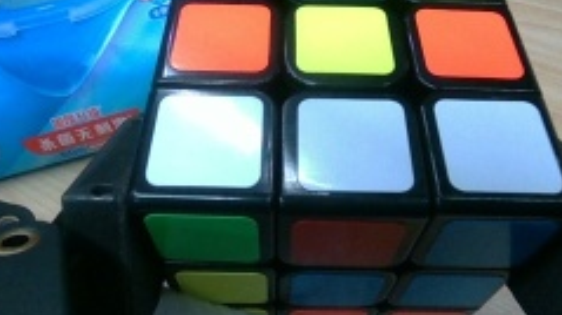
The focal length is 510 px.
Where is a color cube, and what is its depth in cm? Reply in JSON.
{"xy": [353, 184], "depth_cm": 6.7}
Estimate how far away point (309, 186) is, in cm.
6.7
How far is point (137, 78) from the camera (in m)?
0.248
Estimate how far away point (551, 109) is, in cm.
25.1
